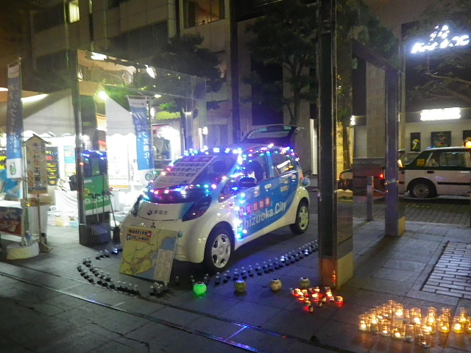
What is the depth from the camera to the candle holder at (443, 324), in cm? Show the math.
Edges: (443, 314), (443, 332)
True size across the line of sight ≈ 14.6 cm
Size in the image = 332 - 314 = 18 px
Focal length ≈ 380 px
Depth = focal length · true size / size in the image = 380 · 14.6 / 18 = 308.2 cm
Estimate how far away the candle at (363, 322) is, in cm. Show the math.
Edges: (362, 314), (363, 331)
True size across the line of sight ≈ 13.2 cm
Size in the image = √((363 - 362)² + (331 - 314)²) = 17 px
Depth = focal length · true size / size in the image = 380 · 13.2 / 17 = 295.1 cm
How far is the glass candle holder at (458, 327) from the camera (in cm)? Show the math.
Edges: (457, 319), (457, 333)
True size across the line of sight ≈ 10.7 cm
Size in the image = 333 - 319 = 14 px
Depth = focal length · true size / size in the image = 380 · 10.7 / 14 = 290.4 cm
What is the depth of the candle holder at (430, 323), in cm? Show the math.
Edges: (431, 313), (431, 333)
True size across the line of sight ≈ 15.8 cm
Size in the image = 333 - 313 = 20 px
Depth = focal length · true size / size in the image = 380 · 15.8 / 20 = 300.2 cm
